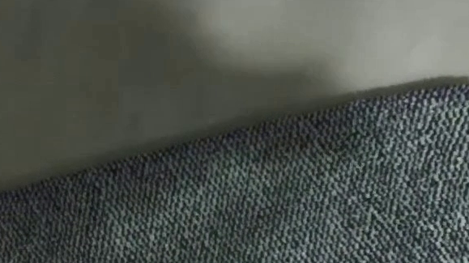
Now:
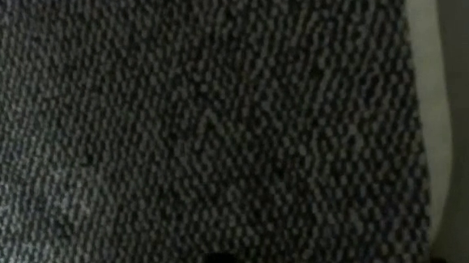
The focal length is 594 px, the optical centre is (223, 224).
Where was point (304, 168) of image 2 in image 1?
[433, 237]
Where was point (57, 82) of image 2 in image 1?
[269, 198]
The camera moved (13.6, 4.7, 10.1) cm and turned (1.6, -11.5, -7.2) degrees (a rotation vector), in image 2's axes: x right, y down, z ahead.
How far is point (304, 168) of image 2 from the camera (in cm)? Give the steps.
In image 1: (433, 237)
Lens distortion: small
Without the rotation = (433, 237) rotated by (-1.6, 11.5, 7.2) degrees = (575, 293)
Parallax in x = 575 - 304 = 271 px
Pixels from centre = 575 - 223 = 352 px
Depth = (focal length * move right - pixels from centre * move ahead) / parallax = (594 * 13.6 - 352 * 10.1) / 271 = (8078.4 - 3555.2) / 271 = 4523.2 / 271 = 16.7 cm
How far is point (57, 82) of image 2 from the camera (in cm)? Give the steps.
In image 1: (269, 198)
Lens distortion: small
Without the rotation = (269, 198) rotated by (-1.6, 11.5, 7.2) degrees = (394, 228)
Parallax in x = 394 - 57 = 337 px
Pixels from centre = 394 - 223 = 171 px
Depth = (focal length * move right - pixels from centre * move ahead) / parallax = (594 * 13.6 - 171 * 10.1) / 337 = (8078.4 - 1727.1) / 337 = 6351.3 / 337 = 18.8 cm
